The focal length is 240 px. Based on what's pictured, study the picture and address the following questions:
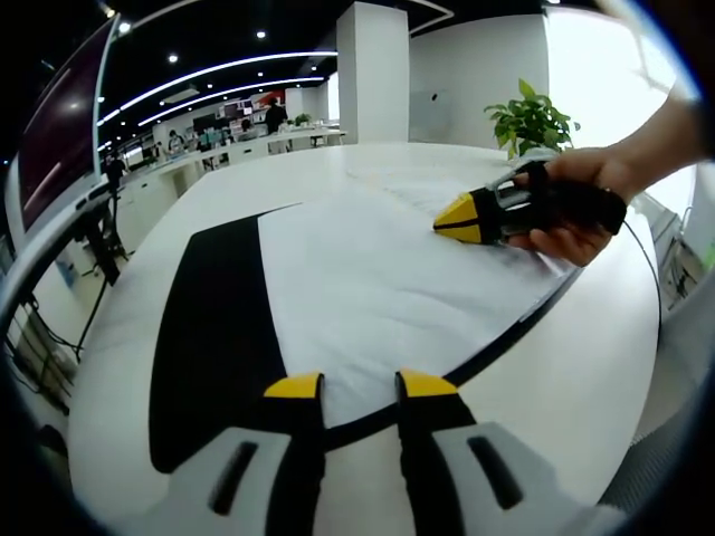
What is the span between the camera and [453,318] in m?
0.150

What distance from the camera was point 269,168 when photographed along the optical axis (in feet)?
2.031

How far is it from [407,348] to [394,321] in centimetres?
2.3

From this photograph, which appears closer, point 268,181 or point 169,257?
point 169,257

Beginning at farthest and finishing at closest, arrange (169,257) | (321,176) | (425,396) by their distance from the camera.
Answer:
(321,176) → (169,257) → (425,396)

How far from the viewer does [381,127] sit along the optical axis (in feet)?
8.286

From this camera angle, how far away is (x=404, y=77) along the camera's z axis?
7.237 ft

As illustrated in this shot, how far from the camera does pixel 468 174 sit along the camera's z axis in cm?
51.2

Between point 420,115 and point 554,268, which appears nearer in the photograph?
point 554,268

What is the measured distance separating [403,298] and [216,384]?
0.144m

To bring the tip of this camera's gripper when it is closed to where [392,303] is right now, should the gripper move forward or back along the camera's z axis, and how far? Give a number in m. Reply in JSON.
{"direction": "forward", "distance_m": 0.052}

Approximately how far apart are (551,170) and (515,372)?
17.3 cm

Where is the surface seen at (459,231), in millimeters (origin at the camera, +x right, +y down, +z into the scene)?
(96, -35, 211)

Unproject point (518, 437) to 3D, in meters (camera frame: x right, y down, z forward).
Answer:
(0.088, 0.094, 0.082)

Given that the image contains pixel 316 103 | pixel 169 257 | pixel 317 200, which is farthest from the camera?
pixel 316 103

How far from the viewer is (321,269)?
20.5 centimetres

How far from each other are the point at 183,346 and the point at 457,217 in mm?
257

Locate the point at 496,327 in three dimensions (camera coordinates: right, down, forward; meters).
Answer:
(0.094, 0.041, 0.139)

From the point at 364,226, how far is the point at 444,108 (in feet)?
10.873

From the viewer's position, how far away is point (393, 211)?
286 millimetres

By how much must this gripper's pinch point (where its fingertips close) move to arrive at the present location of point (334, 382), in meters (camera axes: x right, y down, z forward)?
(-0.018, 0.006, 0.005)

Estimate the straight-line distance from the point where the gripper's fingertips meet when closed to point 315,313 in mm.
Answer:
65

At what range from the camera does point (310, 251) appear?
22.9cm

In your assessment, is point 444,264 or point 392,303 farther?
point 444,264

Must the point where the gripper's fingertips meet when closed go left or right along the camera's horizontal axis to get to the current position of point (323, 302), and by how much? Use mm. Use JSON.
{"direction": "left", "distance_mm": 31}

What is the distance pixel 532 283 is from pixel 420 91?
3795mm

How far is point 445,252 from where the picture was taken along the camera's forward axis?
210mm
